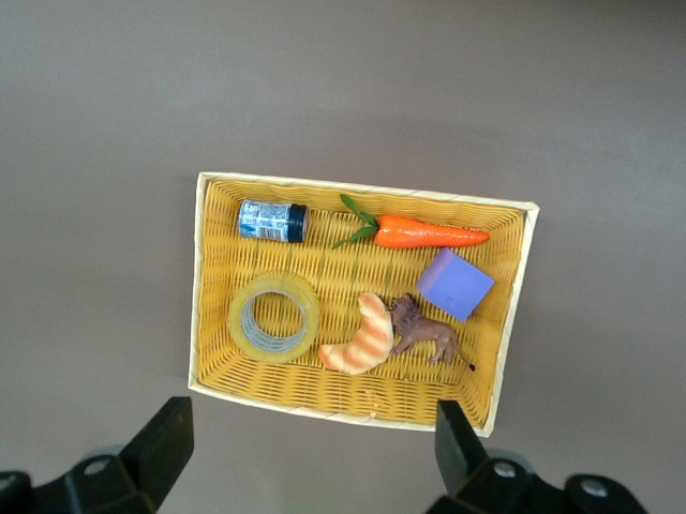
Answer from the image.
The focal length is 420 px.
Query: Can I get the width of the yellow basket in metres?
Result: 0.383m
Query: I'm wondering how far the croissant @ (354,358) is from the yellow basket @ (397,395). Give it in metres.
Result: 0.078m
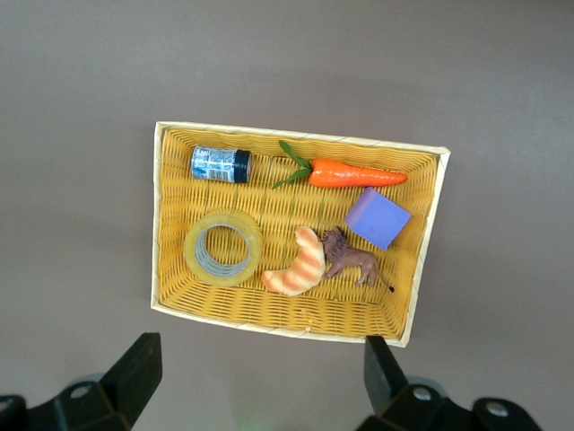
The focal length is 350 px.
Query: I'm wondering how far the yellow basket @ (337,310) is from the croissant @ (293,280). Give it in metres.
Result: 0.089m
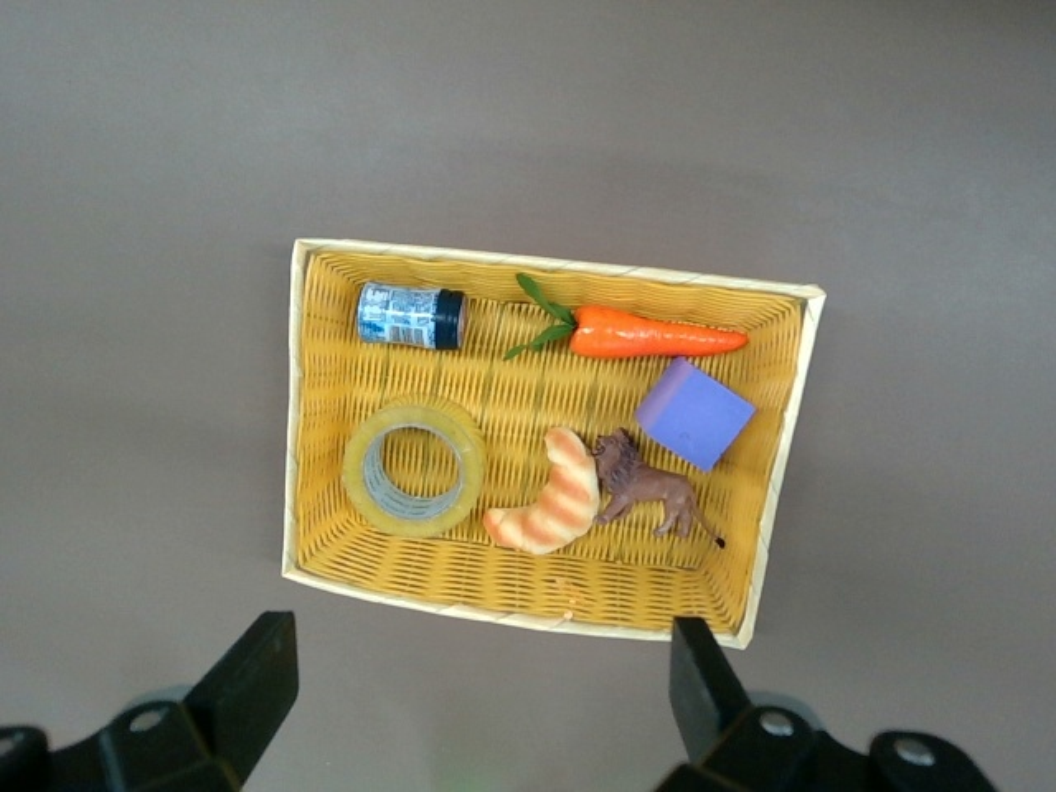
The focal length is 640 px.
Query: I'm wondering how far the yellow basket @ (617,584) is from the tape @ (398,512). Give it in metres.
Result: 0.197m
